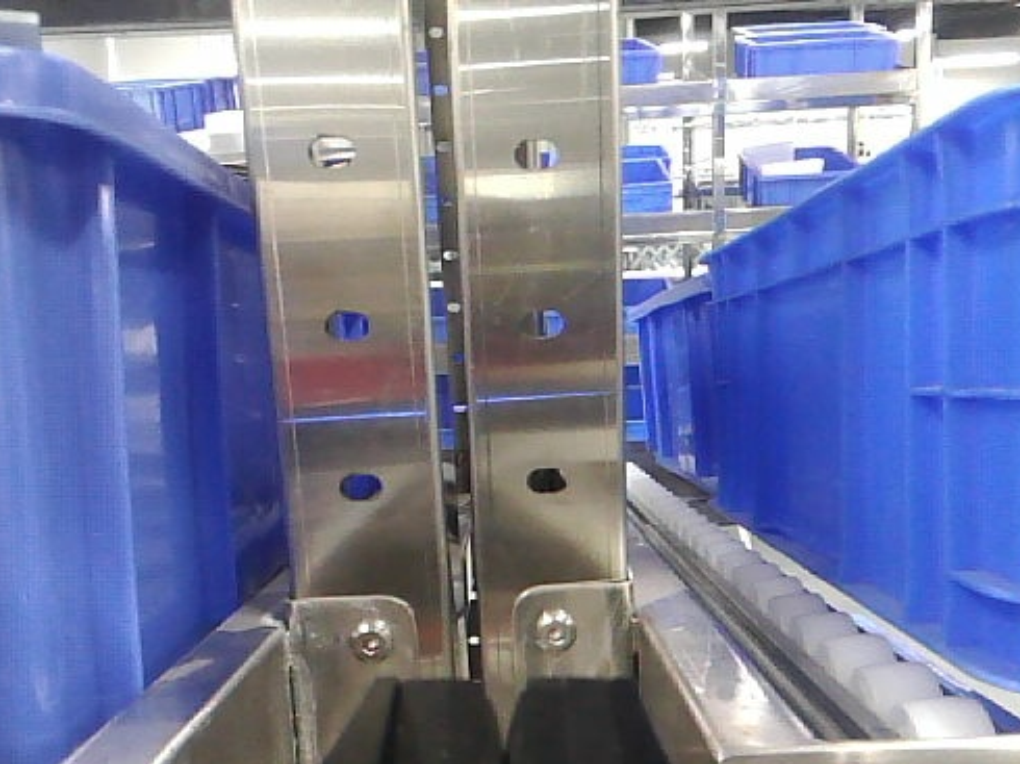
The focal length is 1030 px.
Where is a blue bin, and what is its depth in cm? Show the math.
Pixel: (948, 375)
Opposite edges: (944, 119), (944, 650)
Apparent size = 650 - 119 = 531 px
Actual size: about 15.0 cm
Depth = focal length * actual size / apparent size = 1030 * 15.0 / 531 = 29.1 cm
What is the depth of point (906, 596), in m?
0.318
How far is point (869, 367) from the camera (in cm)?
34.4
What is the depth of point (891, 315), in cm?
32.3
